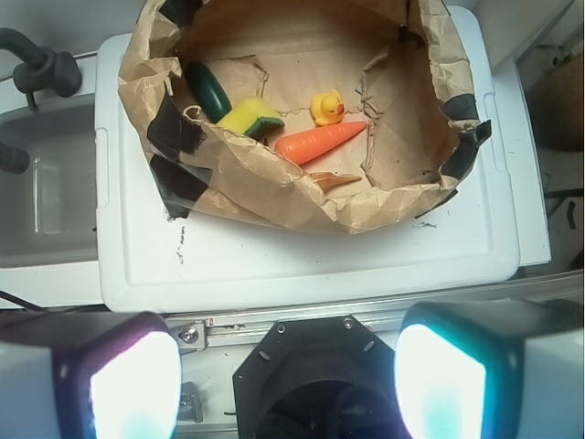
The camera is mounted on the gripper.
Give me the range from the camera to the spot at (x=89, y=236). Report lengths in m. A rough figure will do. 0.30
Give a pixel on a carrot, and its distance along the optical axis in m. (x=319, y=142), 0.28 meters
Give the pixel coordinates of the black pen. no black pen in this image
